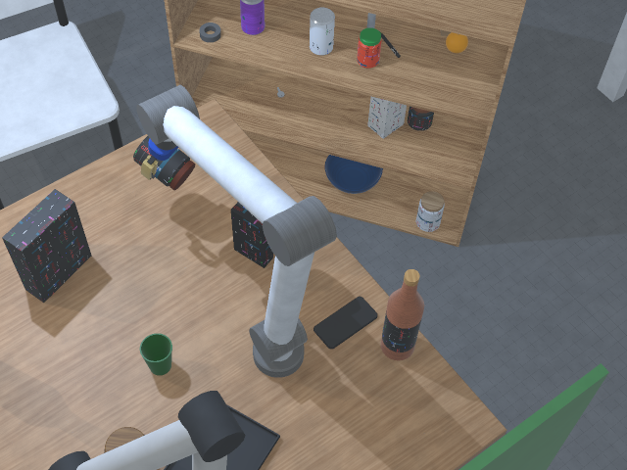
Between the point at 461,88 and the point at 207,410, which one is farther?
the point at 461,88

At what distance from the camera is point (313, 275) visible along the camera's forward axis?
2.250 meters

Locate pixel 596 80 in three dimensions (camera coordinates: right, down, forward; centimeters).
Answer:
(100.4, -54.8, 344.8)

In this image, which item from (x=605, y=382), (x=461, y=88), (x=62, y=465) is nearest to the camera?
(x=62, y=465)

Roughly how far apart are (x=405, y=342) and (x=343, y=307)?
0.195m

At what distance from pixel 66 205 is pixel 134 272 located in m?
0.253

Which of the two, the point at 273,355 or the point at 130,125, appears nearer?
the point at 273,355

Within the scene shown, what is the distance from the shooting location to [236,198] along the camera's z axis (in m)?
1.694

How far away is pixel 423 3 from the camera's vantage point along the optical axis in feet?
7.774

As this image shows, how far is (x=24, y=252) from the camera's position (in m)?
2.019

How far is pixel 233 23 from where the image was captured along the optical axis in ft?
8.954

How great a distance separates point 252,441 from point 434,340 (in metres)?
0.980

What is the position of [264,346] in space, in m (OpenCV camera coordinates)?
(-0.102, 0.230, 2.010)

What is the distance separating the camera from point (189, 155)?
5.883 feet

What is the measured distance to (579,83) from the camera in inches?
135.36

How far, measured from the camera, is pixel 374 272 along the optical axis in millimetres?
2990

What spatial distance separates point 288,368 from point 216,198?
1.657 feet
